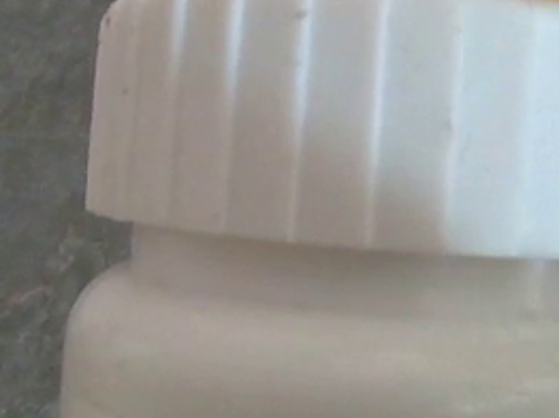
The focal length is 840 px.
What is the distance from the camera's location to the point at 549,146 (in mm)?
50

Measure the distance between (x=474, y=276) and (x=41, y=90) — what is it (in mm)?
491

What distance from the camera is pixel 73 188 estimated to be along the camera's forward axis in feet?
1.499

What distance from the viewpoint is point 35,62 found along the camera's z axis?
530mm

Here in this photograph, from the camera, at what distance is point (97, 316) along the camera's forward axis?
0.194 feet

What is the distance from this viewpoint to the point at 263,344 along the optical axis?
51mm

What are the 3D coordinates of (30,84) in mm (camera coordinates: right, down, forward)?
(-151, -76, 514)

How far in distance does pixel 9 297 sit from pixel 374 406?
37.2 cm

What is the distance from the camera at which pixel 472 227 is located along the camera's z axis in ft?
0.161

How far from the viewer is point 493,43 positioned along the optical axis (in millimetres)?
47

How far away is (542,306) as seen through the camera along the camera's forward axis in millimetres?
55

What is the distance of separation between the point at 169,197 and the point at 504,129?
0.070 feet

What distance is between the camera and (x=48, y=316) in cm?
39.4

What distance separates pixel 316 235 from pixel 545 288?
1.6cm

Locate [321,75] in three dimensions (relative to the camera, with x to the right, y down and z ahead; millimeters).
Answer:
(2, -8, 47)

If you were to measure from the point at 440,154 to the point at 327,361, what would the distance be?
0.045ft

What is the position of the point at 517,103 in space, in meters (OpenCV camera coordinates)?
(0.014, -0.006, 0.049)
